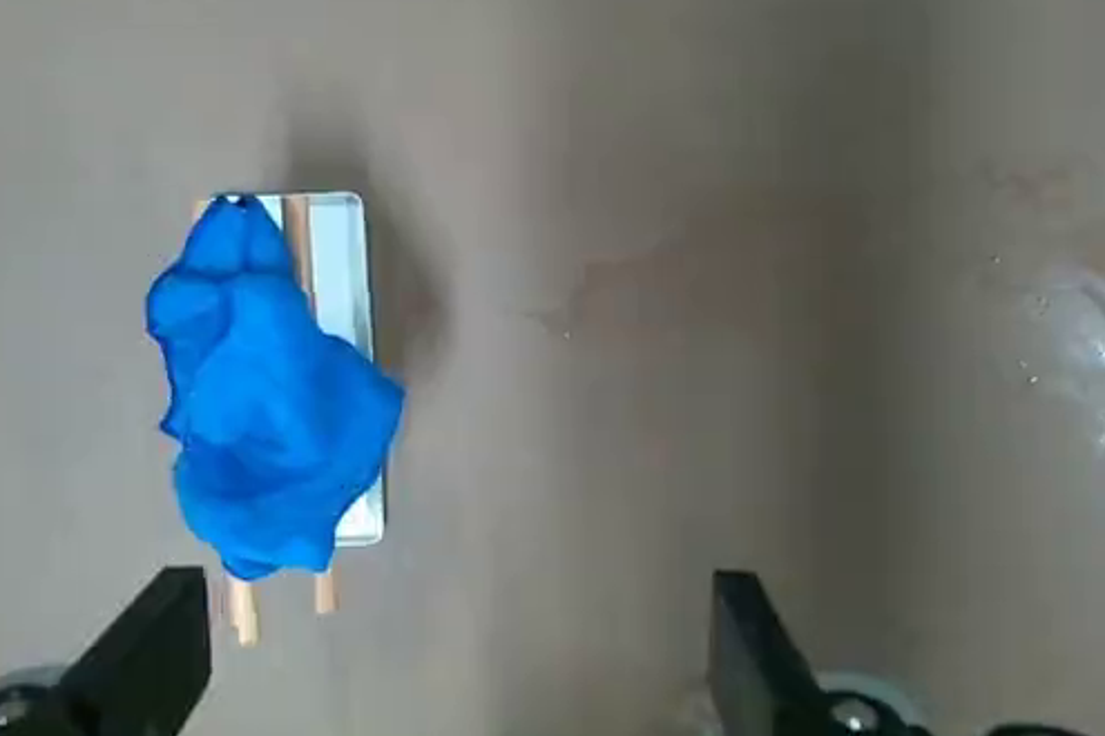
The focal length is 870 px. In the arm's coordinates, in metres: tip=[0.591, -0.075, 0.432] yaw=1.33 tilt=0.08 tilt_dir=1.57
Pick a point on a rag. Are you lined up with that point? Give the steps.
Rag: at (264, 393)
Spot straight below the gripper: (458, 311)
Offset right in the image ~ -0.096 m
Offset up in the image ~ -0.021 m
Image right, in the arm's axes = (cos(yaw), sin(yaw)) = (cos(1.33), sin(1.33)) = (0.238, 0.971)
Image up, in the arm's axes = (-sin(yaw), cos(yaw)) = (-0.971, 0.238)
Move = offset right * image right + offset up * image up = -0.096 * (0.238, 0.971) + (-0.021) * (-0.971, 0.238) = (-0.002, -0.098) m
Goal = tip + move = (0.591, -0.075) + (-0.002, -0.098) = (0.589, -0.173) m
Length of the move = sqrt((-0.002)**2 + (-0.098)**2) = 0.098 m
Lined up (within 0.02 m)? 0.098 >= 0.02, so no
